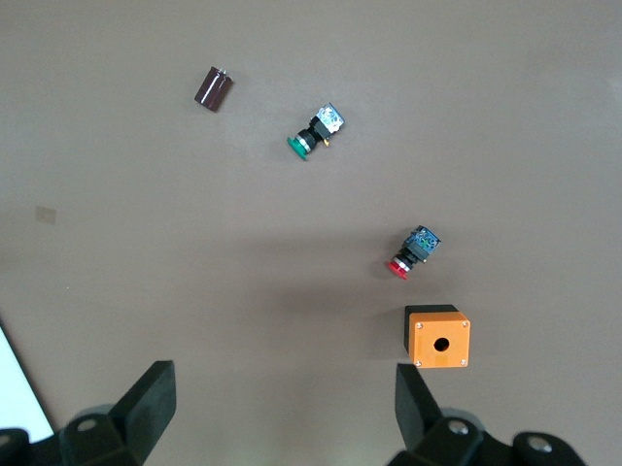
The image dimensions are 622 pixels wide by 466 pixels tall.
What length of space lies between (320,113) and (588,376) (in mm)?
592

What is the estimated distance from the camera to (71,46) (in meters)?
0.517

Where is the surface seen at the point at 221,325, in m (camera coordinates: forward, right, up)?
(0.592, -0.146, -0.144)

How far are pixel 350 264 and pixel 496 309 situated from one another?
0.239m

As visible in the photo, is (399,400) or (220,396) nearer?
(399,400)

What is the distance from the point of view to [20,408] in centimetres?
61.7

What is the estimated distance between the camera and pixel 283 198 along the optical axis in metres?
0.553

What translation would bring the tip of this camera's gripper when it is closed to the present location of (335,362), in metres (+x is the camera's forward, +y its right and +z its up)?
(0.437, 0.046, -0.145)

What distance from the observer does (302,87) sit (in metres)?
0.523

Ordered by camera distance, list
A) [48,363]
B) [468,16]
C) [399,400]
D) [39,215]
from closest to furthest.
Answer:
[399,400] < [468,16] < [39,215] < [48,363]

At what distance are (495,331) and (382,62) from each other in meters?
0.440

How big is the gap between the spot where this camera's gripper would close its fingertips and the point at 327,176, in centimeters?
41.0

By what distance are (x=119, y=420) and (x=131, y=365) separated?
569mm

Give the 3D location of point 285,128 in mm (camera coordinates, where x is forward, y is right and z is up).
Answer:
(534, -40, 151)

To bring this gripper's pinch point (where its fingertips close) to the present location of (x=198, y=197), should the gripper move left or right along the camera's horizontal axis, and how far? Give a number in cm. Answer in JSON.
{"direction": "left", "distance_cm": 15.8}

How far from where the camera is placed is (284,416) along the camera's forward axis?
2.035 ft

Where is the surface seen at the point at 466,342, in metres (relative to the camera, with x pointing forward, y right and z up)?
(0.526, 0.216, -0.152)

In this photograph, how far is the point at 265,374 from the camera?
23.87 inches

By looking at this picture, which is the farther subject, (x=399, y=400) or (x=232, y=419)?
(x=232, y=419)

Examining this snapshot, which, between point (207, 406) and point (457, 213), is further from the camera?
point (207, 406)

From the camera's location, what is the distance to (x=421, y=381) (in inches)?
5.11

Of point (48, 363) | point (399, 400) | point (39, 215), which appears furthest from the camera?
point (48, 363)

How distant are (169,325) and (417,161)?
1.494 feet

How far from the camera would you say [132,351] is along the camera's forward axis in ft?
1.976

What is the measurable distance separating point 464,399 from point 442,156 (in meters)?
0.393

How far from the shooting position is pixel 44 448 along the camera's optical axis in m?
0.102

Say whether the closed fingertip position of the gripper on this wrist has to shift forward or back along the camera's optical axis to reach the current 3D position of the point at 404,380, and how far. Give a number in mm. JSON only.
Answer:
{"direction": "back", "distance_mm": 30}
